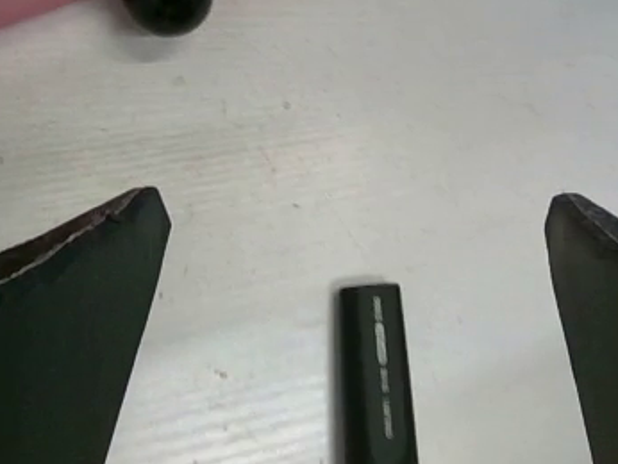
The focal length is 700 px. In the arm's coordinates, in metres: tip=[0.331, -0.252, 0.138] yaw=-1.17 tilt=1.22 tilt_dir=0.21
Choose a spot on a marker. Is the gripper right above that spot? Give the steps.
Marker: at (381, 452)
Going straight down, the gripper lands at: (213, 258)
Error right in the image: about 0.060 m
Error up in the image: about -0.066 m
Image right, in the arm's axes = (cos(yaw), sin(yaw)) = (cos(-1.17), sin(-1.17)) = (0.390, -0.921)
Image up, in the arm's axes = (-sin(yaw), cos(yaw)) = (0.921, 0.390)
Move = error right * image right + error up * image up = 0.060 * (0.390, -0.921) + (-0.066) * (0.921, 0.390) = (-0.037, -0.081) m
Goal = tip + move = (0.331, -0.252) + (-0.037, -0.081) = (0.294, -0.333) m
Distance to move = sqrt((-0.037)^2 + (-0.081)^2) = 0.089 m
Lined up (within 0.02 m)? 0.089 >= 0.02, so no
